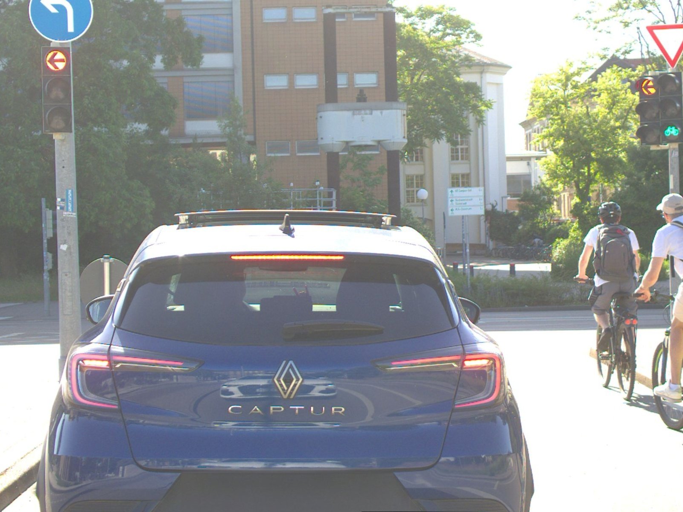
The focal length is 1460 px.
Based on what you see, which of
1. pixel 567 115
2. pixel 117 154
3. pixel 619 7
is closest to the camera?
pixel 117 154

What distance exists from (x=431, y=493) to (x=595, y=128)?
72.1 meters

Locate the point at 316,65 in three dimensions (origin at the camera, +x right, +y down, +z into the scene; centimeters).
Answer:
(-138, -1032, 7948)

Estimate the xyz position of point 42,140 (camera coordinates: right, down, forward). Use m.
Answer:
(-10.79, -4.15, 52.69)

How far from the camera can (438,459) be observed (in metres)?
4.88

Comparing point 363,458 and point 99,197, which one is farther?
point 99,197

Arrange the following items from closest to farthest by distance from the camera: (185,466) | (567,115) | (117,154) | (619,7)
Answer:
(185,466)
(117,154)
(619,7)
(567,115)

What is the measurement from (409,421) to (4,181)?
47388 millimetres

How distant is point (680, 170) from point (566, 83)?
40.3 meters

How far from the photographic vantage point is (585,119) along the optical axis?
2985 inches

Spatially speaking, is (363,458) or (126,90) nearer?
(363,458)

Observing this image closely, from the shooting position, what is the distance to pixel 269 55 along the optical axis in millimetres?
79374

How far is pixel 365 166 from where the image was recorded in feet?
225

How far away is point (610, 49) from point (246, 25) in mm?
20435

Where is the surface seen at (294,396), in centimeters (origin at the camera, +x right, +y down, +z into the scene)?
(-15, 45, 474)

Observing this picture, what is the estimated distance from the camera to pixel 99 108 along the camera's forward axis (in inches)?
2092

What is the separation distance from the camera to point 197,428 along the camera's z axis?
4.86m

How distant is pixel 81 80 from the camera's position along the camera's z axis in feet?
181

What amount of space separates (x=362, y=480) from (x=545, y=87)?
75624 millimetres

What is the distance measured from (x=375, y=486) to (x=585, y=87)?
75663mm

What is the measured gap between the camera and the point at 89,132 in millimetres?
53035

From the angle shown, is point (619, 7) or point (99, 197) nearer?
point (99, 197)

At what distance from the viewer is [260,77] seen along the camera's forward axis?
79.4m
